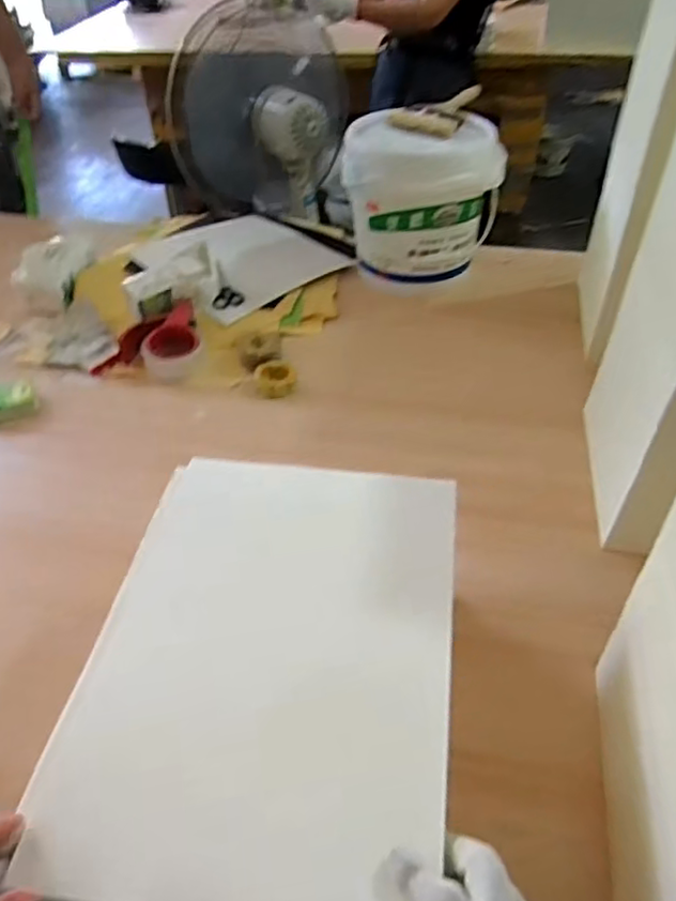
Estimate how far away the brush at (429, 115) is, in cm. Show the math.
Edge pixels: (389, 121), (481, 90)
Actual size parallel to the image plane ≈ 17.3 cm
Size in pixels = √((481 - 389)² + (121 - 90)²) = 97 px
Focal length ≈ 660 px
Distance from the camera = focal length · actual size / size in pixels = 660 · 17.3 / 97 = 117.7 cm
